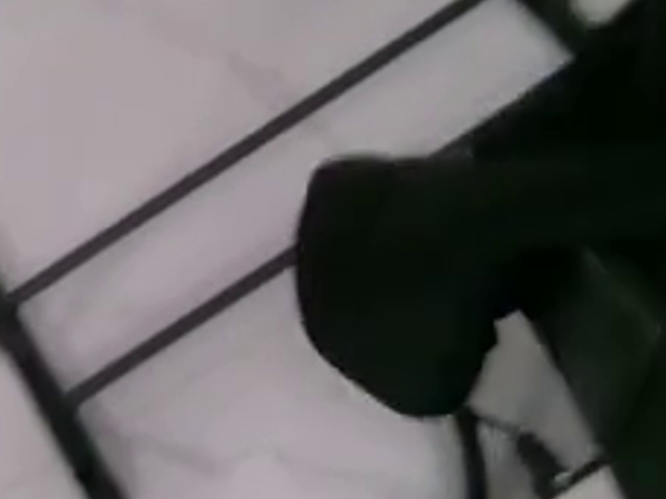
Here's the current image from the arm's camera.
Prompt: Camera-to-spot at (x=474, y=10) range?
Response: About 118.4 cm.

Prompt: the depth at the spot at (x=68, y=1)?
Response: About 120.8 cm.

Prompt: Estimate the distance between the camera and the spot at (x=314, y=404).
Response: About 102.9 cm.

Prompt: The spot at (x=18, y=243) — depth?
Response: About 109.4 cm.

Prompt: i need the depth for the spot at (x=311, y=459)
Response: About 100.9 cm.

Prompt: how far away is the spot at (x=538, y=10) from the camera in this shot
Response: About 116.2 cm.

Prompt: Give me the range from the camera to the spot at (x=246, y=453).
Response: About 101.1 cm.

